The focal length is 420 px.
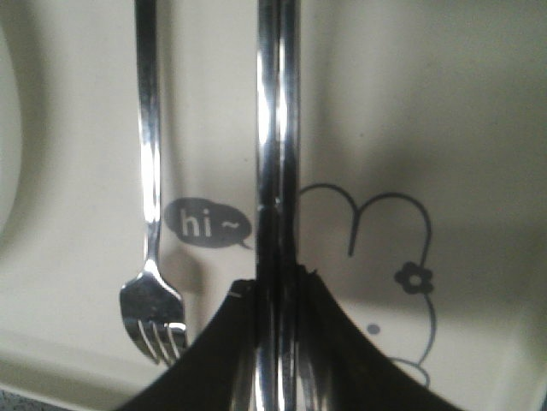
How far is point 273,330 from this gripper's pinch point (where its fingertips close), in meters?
0.006

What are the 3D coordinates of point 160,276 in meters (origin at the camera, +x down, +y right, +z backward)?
(0.028, -0.038, -0.145)

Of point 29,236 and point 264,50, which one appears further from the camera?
point 29,236

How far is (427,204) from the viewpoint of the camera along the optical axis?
0.426ft

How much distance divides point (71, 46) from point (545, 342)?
0.176 metres

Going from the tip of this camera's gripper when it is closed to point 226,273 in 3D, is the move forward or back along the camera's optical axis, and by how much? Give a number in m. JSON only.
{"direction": "forward", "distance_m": 0.036}

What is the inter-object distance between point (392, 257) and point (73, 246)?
0.119 meters

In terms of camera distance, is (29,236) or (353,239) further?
(29,236)

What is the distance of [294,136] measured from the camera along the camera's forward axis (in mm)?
115

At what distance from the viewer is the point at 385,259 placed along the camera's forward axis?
138 millimetres

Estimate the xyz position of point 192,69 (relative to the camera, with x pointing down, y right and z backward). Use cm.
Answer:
(-4.0, -2.5, -13.4)

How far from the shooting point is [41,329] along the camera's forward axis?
0.592 ft

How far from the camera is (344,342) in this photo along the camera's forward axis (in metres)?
0.080

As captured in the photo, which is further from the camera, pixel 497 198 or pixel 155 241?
pixel 155 241

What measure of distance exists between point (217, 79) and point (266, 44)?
28 mm

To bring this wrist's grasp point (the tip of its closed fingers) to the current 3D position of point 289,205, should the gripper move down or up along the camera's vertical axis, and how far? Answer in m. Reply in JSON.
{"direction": "up", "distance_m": 0.029}

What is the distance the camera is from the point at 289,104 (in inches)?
4.42

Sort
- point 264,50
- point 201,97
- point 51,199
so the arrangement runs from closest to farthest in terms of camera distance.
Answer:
point 264,50, point 201,97, point 51,199

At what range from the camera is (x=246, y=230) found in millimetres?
146

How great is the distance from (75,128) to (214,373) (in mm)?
110

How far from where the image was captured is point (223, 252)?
15.0cm

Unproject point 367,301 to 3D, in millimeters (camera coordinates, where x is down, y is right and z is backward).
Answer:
(36, 33, -144)

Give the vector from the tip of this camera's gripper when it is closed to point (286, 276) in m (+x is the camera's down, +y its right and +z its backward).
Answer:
(-0.009, 0.001, -0.002)

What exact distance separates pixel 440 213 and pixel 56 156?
5.21 inches

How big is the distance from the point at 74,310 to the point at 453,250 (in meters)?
0.146

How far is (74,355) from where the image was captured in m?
0.181

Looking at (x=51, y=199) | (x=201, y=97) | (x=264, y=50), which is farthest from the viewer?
(x=51, y=199)
